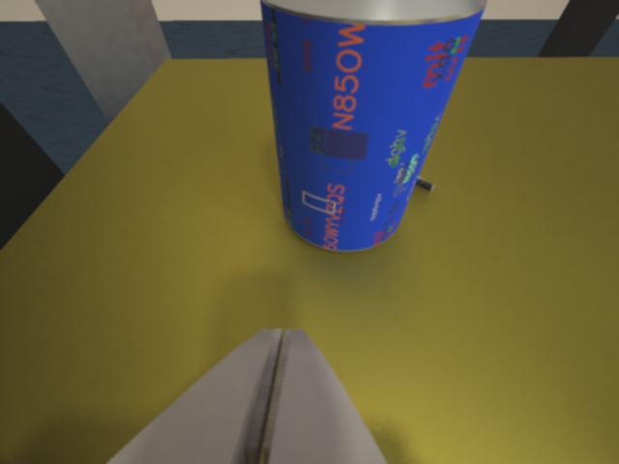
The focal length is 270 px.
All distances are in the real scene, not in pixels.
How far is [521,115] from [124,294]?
33.8 centimetres

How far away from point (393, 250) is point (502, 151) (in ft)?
0.46

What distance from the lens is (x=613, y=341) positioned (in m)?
0.12

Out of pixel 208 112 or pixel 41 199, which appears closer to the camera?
pixel 208 112

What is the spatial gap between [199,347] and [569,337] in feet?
0.55

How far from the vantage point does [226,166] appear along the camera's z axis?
201 mm

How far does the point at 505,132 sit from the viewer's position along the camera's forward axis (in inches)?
9.02

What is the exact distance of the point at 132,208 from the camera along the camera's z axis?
0.570 ft

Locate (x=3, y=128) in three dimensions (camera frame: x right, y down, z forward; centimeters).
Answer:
(-44.1, -15.0, 38.9)

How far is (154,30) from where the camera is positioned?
177.8 centimetres

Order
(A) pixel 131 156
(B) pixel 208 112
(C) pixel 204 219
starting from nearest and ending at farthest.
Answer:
(C) pixel 204 219 < (A) pixel 131 156 < (B) pixel 208 112

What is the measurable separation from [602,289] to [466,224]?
69mm

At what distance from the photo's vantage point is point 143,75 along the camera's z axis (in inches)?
70.96

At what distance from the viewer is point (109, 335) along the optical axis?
0.404 ft

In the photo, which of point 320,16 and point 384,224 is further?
point 384,224

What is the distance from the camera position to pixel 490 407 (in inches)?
4.17

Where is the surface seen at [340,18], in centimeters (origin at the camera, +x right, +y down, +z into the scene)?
(0.8, -5.5, 7.0)

